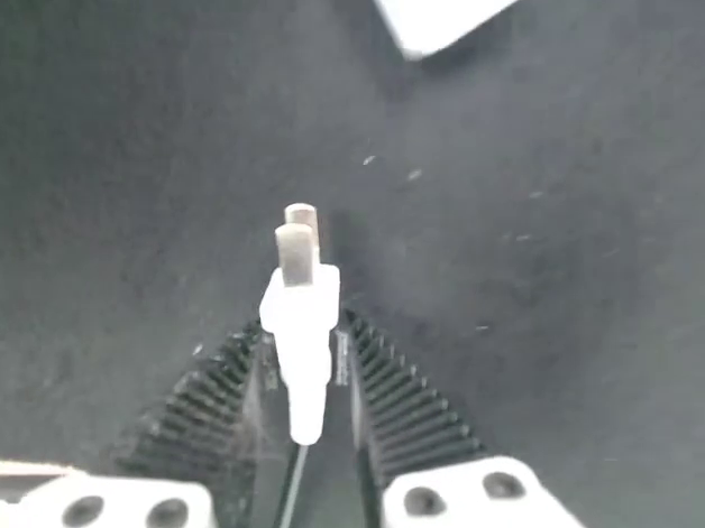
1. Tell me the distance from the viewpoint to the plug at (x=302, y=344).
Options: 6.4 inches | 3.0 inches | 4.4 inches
4.4 inches
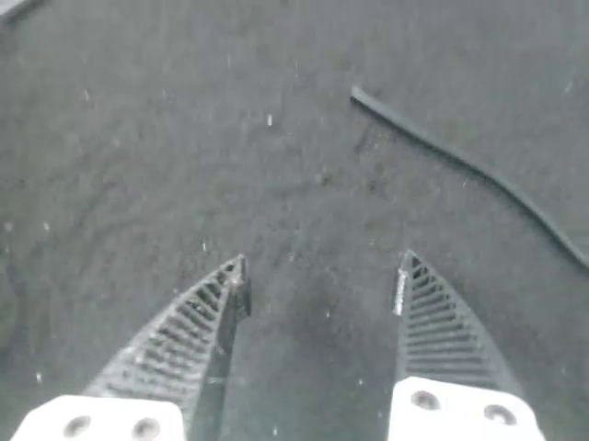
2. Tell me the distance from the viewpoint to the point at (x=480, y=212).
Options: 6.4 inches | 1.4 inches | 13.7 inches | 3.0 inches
6.4 inches
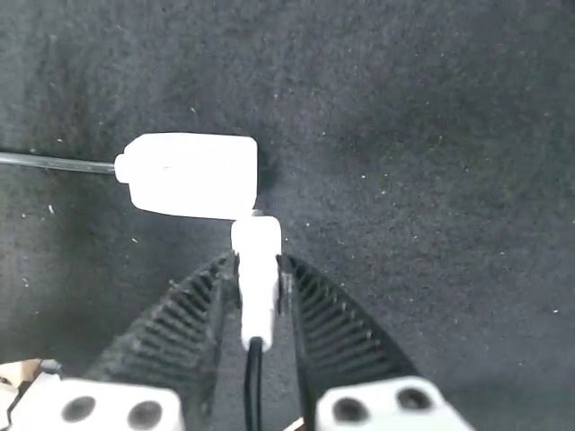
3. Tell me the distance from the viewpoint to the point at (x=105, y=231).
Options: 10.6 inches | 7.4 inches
7.4 inches
